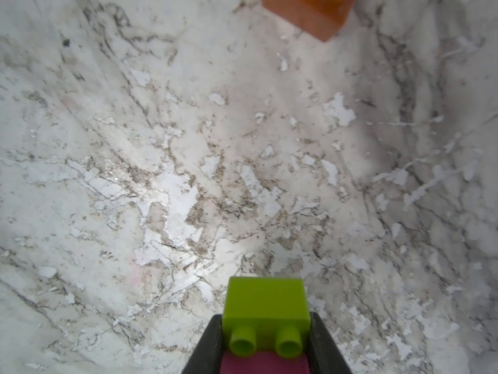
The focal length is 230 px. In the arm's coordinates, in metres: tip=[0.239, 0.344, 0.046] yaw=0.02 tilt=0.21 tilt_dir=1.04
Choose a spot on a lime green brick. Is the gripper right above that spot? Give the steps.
Lime green brick: pixel (265, 318)
Where the gripper would land: (260, 329)
Error right in the picture ≈ 0.000 m
Error up in the picture ≈ 0.016 m
Picture right, in the arm's axes = (cos(yaw), sin(yaw)) = (cos(0.02), sin(0.02)) = (1.000, 0.020)
Picture up, in the arm's axes = (-sin(yaw), cos(yaw)) = (-0.020, 1.000)
Move = error right · picture right + error up · picture up = 0.000 · (1.000, 0.020) + 0.016 · (-0.020, 1.000) = (0.000, 0.016) m
Goal = tip + move = (0.239, 0.344) + (0.000, 0.016) = (0.239, 0.360) m
Length of the move = √(0.000² + 0.016²) = 0.016 m
Lined up (within 0.02 m)? 0.016 < 0.02, so yes
